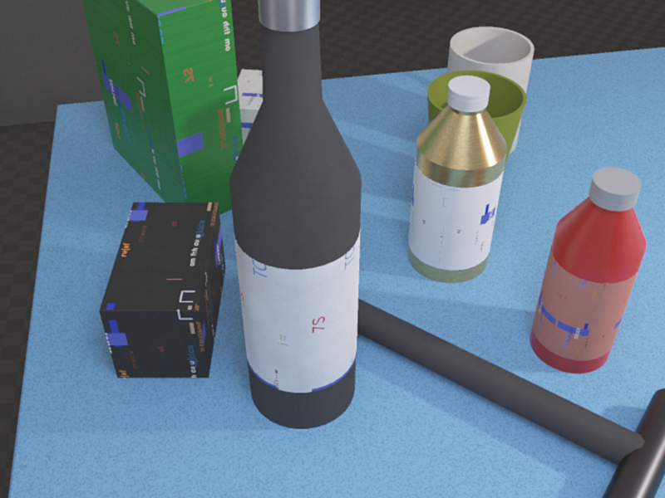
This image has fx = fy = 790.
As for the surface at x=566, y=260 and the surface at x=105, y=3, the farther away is the surface at x=105, y=3.
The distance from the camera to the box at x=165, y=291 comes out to 55cm.
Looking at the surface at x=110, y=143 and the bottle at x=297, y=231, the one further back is the surface at x=110, y=143.
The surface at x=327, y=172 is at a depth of 43cm.
